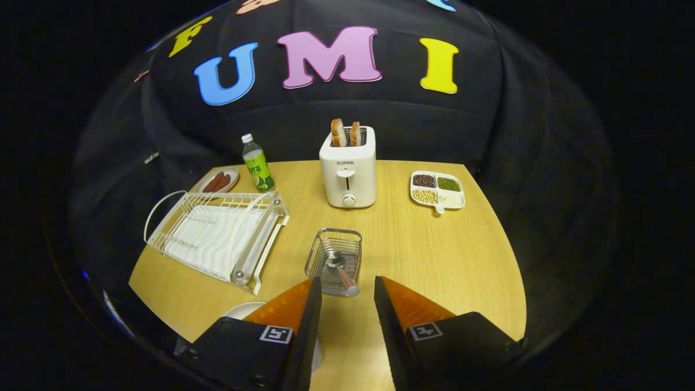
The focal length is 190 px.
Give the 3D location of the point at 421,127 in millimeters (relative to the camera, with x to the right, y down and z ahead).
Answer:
(284, -304, 649)

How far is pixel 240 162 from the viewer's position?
78.6cm

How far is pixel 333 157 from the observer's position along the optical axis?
0.374m

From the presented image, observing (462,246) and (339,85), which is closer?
(462,246)

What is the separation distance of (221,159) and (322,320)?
2.974 ft

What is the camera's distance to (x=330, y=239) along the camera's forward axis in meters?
0.314

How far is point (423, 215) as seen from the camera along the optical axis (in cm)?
40.9

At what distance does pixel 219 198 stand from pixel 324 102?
20.74 inches

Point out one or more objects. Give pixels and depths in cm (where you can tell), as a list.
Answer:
- plate [244,310]: 23.4 cm
- spoon [341,272]
- dish rack [218,236]: 39.0 cm

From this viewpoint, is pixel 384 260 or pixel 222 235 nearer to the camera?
pixel 384 260

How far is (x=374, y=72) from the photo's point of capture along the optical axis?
51.4 cm

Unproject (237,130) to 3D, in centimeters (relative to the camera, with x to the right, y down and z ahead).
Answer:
(-46.7, -32.8, 67.1)

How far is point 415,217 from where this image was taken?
16.09 inches

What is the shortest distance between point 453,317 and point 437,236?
32.3 cm

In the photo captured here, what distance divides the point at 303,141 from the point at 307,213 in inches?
15.81

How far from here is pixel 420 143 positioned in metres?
0.697

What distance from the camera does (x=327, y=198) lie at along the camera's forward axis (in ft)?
1.525

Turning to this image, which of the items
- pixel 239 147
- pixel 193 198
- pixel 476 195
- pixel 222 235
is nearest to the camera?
pixel 222 235
